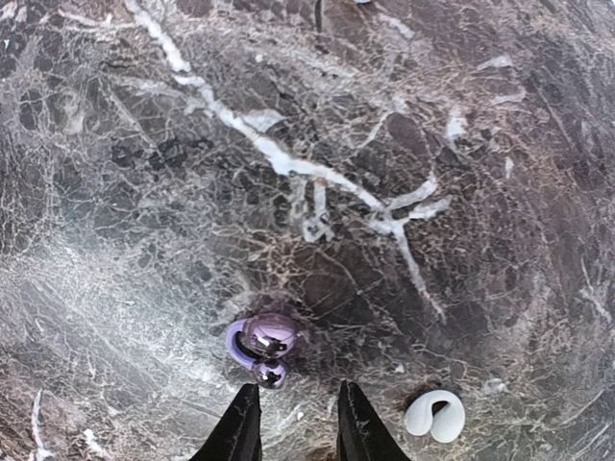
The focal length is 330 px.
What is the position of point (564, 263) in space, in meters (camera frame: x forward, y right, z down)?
(0.125, 0.131, 0.016)

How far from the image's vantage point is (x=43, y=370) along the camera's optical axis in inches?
4.37

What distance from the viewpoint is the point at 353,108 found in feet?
0.369

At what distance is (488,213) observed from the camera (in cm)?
11.9

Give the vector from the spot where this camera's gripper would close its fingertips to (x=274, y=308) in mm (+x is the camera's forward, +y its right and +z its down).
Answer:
(22, -9, -24)

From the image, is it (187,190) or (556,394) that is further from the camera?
(556,394)

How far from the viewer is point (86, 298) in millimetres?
111

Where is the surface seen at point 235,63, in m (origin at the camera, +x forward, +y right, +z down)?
(0.108, -0.023, -0.061)

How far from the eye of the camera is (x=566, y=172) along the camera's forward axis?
12.1 centimetres

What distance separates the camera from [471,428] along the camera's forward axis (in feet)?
0.419

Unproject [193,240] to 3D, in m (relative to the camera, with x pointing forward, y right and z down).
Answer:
(0.112, -0.037, 0.003)

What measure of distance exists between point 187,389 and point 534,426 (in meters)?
0.187

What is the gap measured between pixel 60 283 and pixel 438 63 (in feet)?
0.584

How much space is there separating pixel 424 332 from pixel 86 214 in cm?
14.0

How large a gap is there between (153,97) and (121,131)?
17mm

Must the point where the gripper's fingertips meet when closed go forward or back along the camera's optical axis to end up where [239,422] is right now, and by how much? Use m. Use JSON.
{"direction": "back", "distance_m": 0.023}

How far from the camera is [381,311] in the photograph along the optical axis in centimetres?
11.9

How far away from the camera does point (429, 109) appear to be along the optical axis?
11.5 centimetres

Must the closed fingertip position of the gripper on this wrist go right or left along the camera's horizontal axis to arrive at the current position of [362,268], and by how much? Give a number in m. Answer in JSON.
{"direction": "right", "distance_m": 0.023}

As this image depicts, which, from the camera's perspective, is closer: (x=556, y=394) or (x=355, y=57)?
(x=355, y=57)

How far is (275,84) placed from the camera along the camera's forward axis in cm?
11.0

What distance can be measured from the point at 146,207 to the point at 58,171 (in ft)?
0.145

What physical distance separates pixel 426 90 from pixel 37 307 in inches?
7.27

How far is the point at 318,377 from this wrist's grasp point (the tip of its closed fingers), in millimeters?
27
